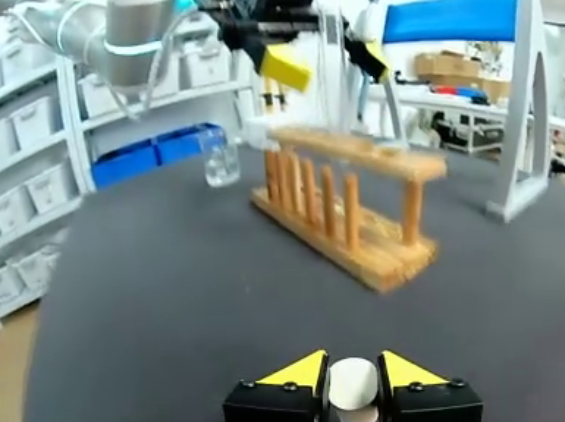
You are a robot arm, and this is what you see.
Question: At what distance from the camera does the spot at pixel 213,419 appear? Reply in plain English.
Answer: Roughly 13.7 centimetres.

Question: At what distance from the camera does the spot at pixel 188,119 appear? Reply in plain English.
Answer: Roughly 227.9 centimetres.

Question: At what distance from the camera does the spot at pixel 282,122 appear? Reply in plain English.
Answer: Roughly 64.8 centimetres.

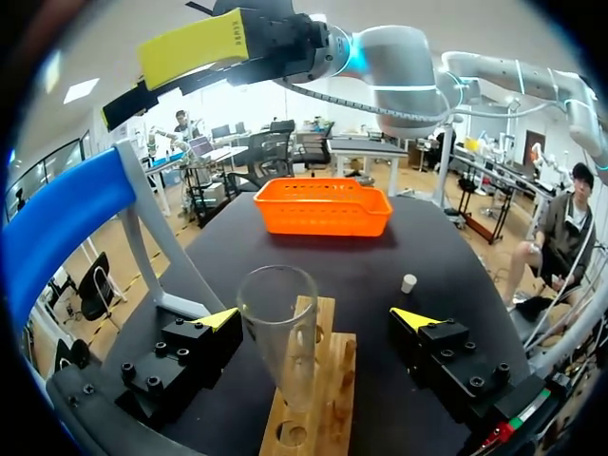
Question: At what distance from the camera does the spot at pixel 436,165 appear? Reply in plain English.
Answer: Roughly 383.4 centimetres.

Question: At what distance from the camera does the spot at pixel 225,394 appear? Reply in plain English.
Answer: Roughly 16.9 centimetres.

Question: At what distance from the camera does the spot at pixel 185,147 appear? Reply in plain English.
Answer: Roughly 204.5 centimetres.

